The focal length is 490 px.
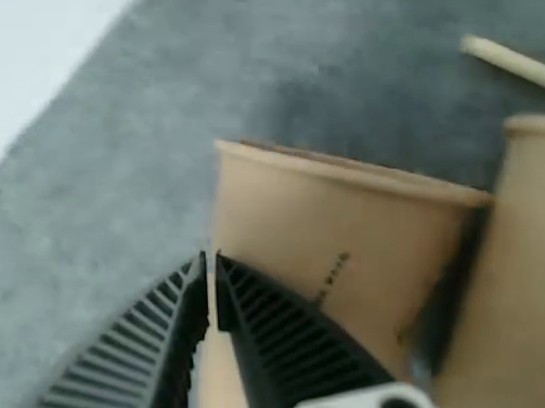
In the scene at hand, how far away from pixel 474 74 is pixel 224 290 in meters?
0.10

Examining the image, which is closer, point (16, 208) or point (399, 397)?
point (399, 397)

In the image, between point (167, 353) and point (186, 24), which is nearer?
point (167, 353)

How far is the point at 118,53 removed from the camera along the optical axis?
0.17 metres

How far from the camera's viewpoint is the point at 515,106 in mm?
142

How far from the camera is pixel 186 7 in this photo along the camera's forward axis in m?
0.17

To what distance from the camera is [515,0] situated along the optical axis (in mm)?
140

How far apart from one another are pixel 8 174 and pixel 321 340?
15.1 centimetres

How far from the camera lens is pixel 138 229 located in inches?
6.95

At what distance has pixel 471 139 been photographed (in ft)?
0.48

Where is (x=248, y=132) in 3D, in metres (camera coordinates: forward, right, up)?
(0.163, -0.008, 0.024)

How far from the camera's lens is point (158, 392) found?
0.09m

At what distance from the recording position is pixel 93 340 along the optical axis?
9.4 centimetres

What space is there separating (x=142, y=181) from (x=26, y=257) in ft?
0.19

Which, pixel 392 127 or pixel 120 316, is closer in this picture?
pixel 120 316

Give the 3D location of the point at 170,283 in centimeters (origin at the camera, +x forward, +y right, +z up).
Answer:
(11.2, -2.3, -1.8)

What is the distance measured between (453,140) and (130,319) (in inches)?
4.09

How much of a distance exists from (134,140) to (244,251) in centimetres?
7.1

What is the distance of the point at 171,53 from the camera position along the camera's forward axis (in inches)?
6.64

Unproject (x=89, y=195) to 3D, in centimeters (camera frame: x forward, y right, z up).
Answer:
(18.1, -6.8, 0.3)

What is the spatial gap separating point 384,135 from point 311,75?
0.03 metres
